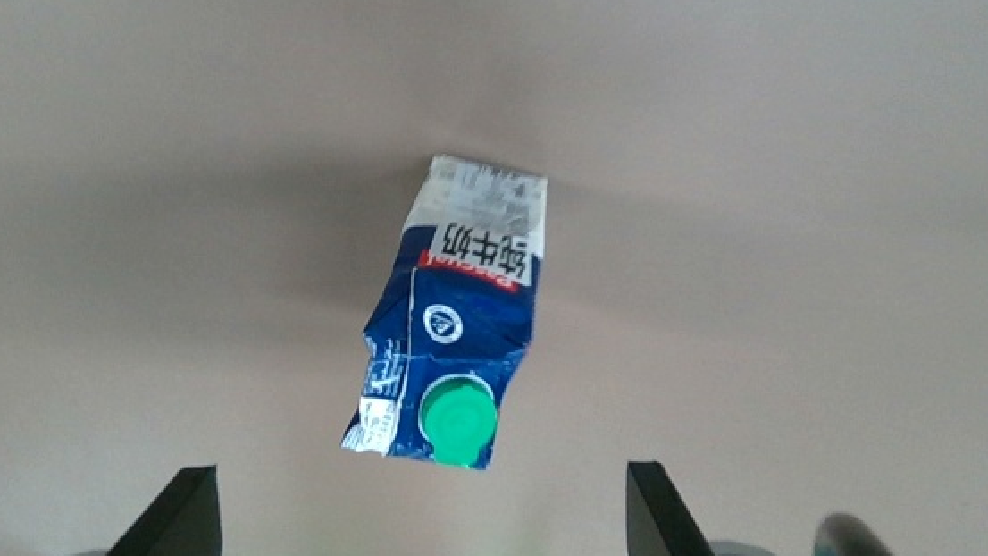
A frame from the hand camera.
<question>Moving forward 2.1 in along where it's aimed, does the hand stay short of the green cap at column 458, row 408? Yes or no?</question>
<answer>yes</answer>
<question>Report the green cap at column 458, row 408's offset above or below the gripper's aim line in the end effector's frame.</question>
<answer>down 1.1 in</answer>
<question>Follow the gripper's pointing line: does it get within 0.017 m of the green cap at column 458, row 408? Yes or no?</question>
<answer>no</answer>
